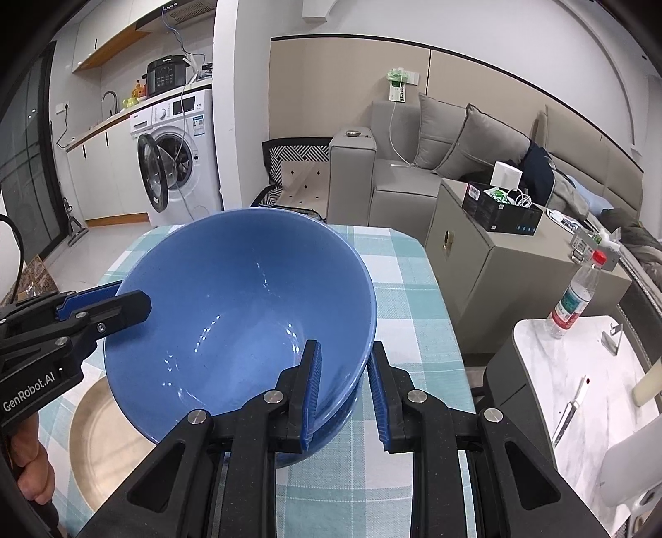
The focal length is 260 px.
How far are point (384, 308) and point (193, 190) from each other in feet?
4.555

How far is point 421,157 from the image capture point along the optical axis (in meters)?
1.289

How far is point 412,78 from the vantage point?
116.1 cm

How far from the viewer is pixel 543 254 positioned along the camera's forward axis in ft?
1.453

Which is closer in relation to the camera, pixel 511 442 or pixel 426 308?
pixel 511 442

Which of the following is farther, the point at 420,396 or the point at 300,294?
the point at 300,294

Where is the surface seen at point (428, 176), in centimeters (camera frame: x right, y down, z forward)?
(45.2, -58.4, 120.2)

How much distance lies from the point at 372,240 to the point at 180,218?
1.397m

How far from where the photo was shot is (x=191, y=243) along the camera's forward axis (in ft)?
0.557

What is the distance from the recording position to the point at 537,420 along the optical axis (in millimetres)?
311

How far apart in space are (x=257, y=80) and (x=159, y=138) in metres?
0.668

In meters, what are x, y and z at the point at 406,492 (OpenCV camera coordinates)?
(0.061, 0.199, 0.179)

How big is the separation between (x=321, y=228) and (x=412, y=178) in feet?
3.728

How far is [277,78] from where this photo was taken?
122.7 centimetres

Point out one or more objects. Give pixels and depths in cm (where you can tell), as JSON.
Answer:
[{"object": "water bottle", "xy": [576, 297]}, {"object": "beige plate", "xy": [103, 434]}, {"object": "grey cabinet", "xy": [497, 264], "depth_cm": 47.0}, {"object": "large blue bowl", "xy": [232, 297], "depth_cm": 19.5}]

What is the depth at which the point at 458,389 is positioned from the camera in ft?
0.879

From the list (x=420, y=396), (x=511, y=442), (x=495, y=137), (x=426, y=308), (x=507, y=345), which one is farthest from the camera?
(x=495, y=137)

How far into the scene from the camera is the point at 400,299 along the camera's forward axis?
0.380 m
